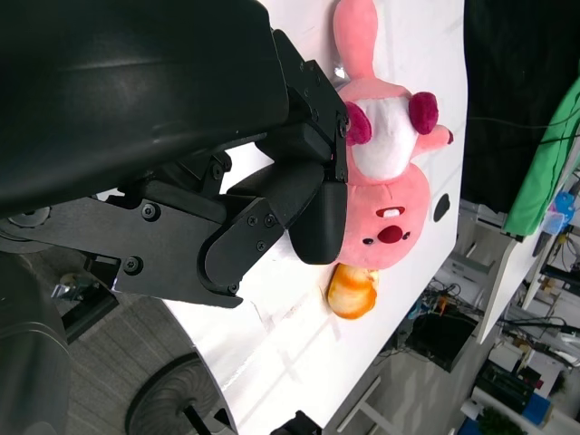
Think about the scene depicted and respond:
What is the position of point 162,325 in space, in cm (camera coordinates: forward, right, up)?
(118.6, -43.9, -36.0)

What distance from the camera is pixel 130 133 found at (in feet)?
0.20

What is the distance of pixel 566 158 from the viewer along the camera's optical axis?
0.94m

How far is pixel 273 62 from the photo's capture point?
0.09 m

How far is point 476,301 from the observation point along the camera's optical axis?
2.80 m

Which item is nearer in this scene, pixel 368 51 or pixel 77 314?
pixel 368 51

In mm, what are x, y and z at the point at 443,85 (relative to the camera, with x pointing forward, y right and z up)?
(532, 222, 197)

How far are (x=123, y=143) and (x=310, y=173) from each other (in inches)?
3.10

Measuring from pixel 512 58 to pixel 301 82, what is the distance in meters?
0.95

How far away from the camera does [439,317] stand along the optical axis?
3035 mm

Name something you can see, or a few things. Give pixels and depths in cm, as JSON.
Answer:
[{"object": "green cloth", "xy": [544, 163], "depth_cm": 88.0}]

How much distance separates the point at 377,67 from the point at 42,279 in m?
0.91

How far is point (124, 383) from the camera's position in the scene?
45.82 inches

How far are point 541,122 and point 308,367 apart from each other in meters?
0.77

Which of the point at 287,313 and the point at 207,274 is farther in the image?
the point at 287,313

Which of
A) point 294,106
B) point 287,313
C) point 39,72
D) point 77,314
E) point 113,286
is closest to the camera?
point 39,72

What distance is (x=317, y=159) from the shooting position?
13.4cm

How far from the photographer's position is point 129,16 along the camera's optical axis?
0.194 feet
